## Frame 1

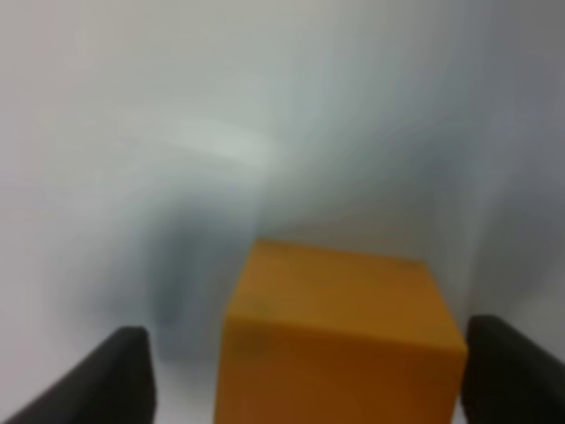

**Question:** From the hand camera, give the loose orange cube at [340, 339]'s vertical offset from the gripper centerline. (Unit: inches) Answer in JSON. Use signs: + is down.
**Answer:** {"down_in": -0.7}

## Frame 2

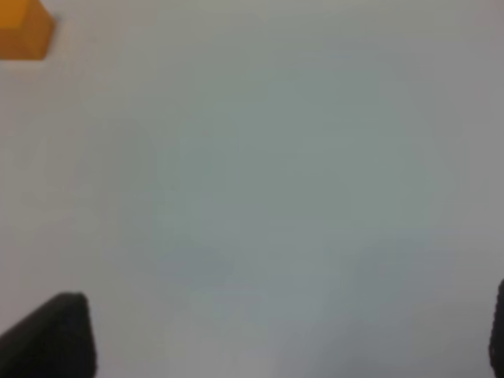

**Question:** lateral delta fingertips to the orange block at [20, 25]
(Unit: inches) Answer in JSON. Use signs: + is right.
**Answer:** {"right_in": -6.9}

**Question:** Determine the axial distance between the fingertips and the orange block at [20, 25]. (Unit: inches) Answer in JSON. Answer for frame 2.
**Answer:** {"estimate_in": 12.2}

